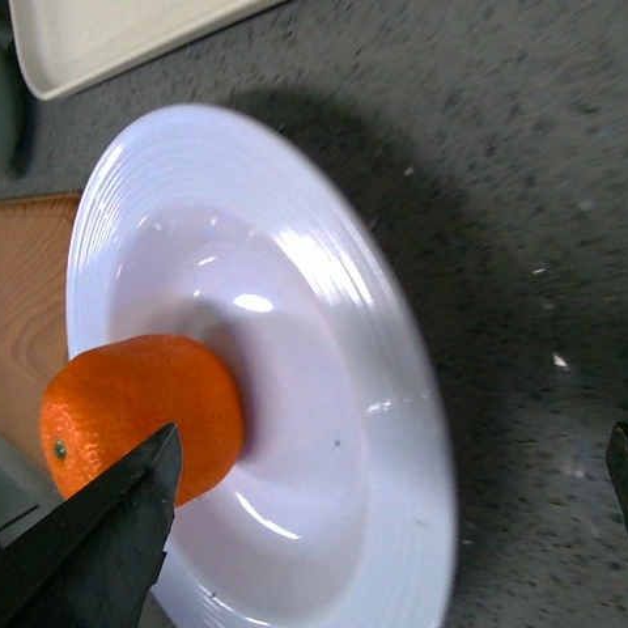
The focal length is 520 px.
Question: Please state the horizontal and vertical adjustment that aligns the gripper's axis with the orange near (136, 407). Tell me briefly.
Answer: Move 7.9 centimeters left and 4.7 centimeters down.

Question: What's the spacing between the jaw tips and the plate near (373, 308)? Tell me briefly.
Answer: I estimate 3.9 centimeters.

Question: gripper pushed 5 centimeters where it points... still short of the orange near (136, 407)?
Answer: Yes.

